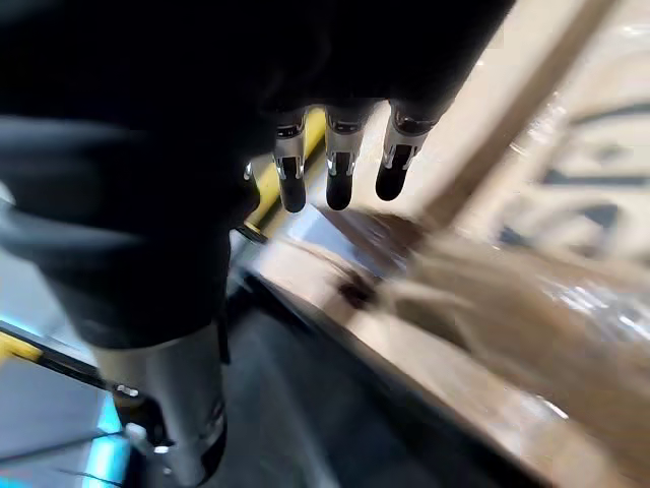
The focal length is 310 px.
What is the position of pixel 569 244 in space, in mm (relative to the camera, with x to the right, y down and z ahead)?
(134, -6, 164)

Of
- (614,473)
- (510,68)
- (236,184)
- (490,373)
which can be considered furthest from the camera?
(510,68)

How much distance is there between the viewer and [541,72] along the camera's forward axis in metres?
0.21

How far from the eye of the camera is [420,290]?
20.7 centimetres

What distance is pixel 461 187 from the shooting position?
0.22m

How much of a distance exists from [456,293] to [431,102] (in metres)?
0.14

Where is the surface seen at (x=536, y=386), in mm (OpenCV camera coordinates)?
(103, 62, 145)

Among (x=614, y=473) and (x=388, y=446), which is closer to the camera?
(x=614, y=473)

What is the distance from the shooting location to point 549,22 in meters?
0.22

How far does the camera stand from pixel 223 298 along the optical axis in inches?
3.55

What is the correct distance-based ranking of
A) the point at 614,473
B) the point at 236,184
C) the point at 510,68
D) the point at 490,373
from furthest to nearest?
the point at 510,68
the point at 490,373
the point at 614,473
the point at 236,184

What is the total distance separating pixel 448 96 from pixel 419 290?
0.472 ft

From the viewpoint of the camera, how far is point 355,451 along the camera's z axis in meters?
0.18

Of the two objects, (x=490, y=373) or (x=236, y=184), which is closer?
(x=236, y=184)

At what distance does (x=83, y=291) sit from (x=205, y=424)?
2.96 inches

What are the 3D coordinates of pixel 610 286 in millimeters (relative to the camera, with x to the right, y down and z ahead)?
(138, 14, 144)

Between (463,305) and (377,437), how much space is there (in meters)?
0.09

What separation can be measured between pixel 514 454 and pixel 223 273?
150 mm

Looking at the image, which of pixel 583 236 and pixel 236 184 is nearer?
pixel 236 184

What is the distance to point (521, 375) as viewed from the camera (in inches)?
5.92

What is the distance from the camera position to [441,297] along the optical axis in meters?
0.20

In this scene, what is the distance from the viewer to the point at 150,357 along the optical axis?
8.4 cm

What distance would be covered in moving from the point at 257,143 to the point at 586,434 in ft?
0.56
